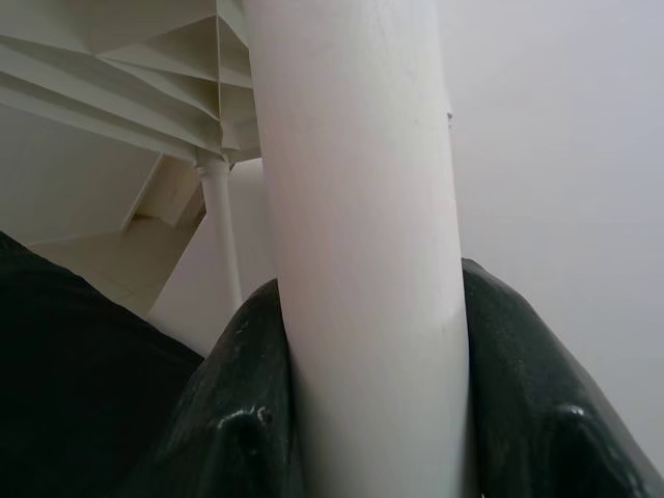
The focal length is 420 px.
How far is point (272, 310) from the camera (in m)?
0.075
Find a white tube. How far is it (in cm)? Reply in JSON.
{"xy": [349, 85], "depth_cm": 6.2}
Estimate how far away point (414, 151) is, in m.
0.065
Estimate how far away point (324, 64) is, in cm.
6.2
